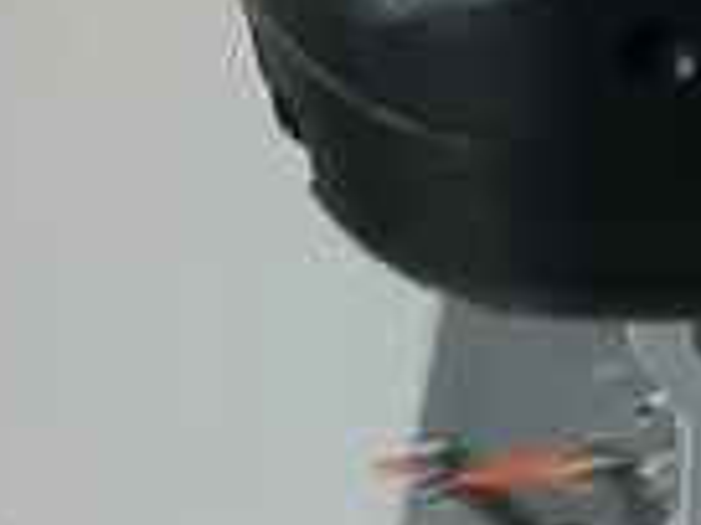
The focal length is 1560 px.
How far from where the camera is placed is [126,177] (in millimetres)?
495

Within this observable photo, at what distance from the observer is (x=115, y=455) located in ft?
1.48

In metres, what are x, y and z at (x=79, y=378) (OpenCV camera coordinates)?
(-0.076, 0.034, 0.467)

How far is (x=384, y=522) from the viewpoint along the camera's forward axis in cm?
41.6

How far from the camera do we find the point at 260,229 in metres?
0.47

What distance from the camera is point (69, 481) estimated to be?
17.87 inches

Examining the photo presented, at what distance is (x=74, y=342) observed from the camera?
1.549 ft

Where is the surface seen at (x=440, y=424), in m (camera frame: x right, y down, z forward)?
(0.023, 0.043, 0.415)

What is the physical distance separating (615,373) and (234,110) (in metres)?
0.15

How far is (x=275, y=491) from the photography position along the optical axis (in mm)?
431

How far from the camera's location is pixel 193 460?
1.455ft

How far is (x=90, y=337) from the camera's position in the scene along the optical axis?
471 millimetres

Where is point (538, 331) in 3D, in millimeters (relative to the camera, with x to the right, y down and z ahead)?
(50, 18, 419)
